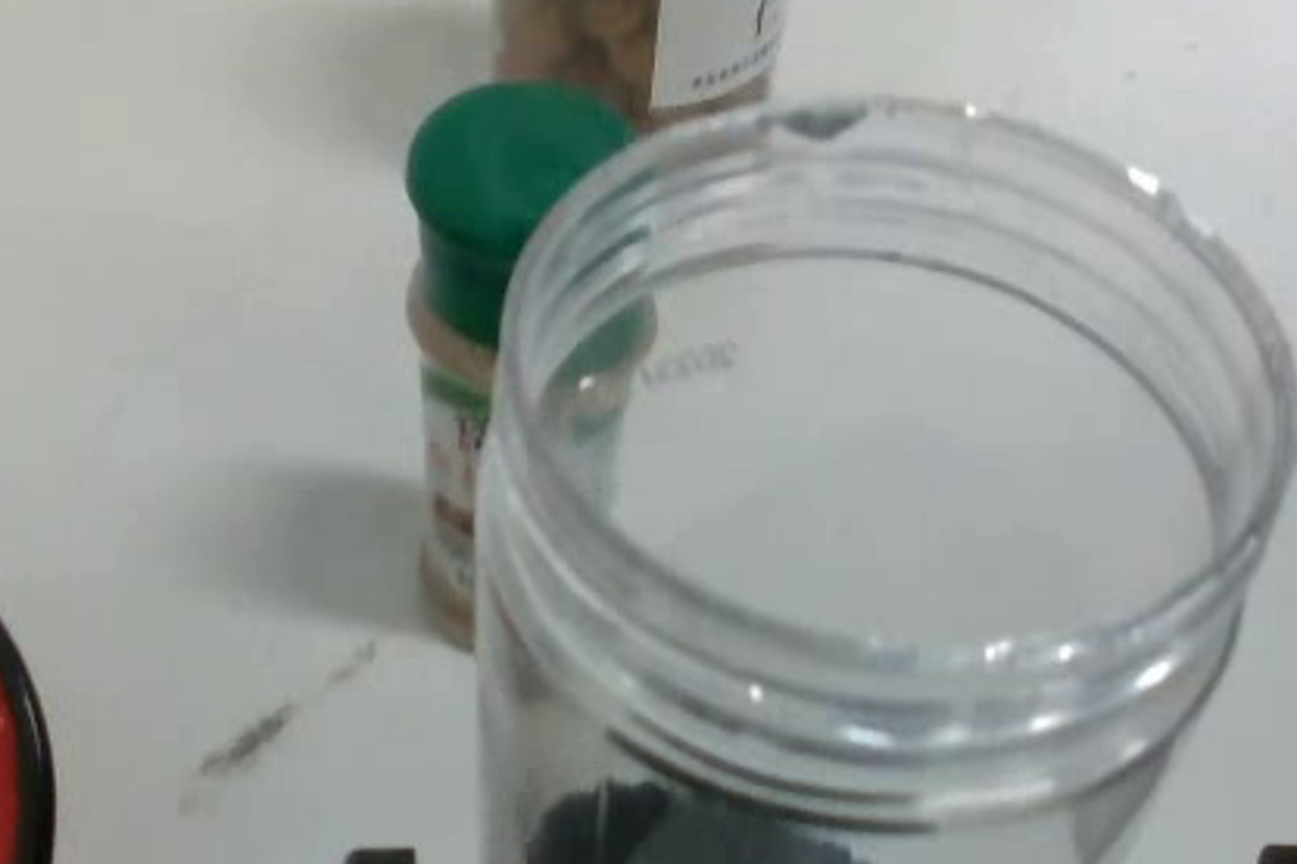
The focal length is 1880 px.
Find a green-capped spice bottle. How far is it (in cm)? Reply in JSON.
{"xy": [503, 148], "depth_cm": 27.7}
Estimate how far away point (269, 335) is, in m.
0.399
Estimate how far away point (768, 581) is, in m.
0.146
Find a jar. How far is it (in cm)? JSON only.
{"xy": [849, 669], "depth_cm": 13.0}
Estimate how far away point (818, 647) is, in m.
0.130
